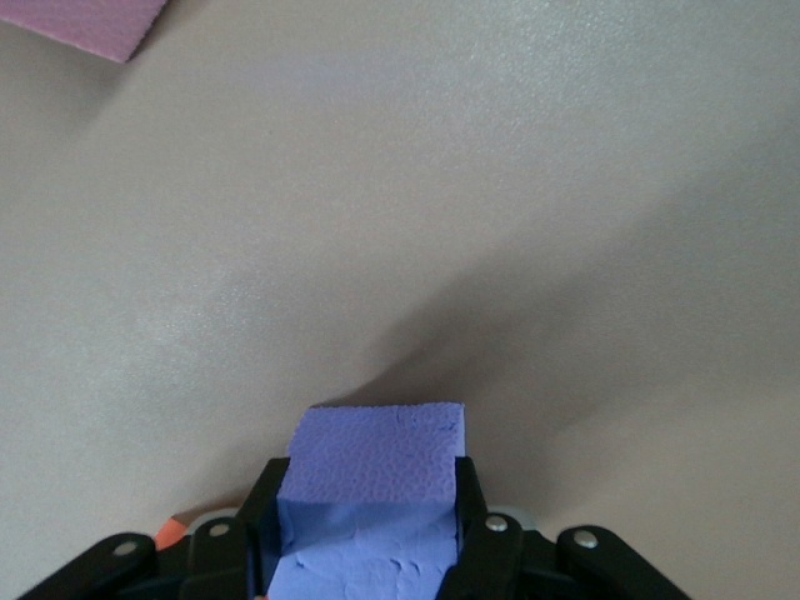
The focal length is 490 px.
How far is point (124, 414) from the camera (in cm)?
19.5
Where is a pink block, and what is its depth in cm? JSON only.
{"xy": [106, 28], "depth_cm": 14.3}
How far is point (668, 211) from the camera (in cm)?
15.6
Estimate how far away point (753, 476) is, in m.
0.174
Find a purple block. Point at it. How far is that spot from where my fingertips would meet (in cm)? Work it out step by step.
Where the fingertips would meet: at (371, 478), depth ≈ 16.4 cm
Purple block: at (368, 490), depth ≈ 13.4 cm
Forward = object depth - fingertip depth = 13.4 - 16.4 = -3.0 cm
Right of the fingertips ≈ 0.1 cm
Down from the fingertips ≈ -0.7 cm
Straight-line distance = sqrt(forward^2 + right^2 + down^2) = sqrt((-3.0)^2 + 0.1^2 + (-0.7)^2) = 3.1 cm
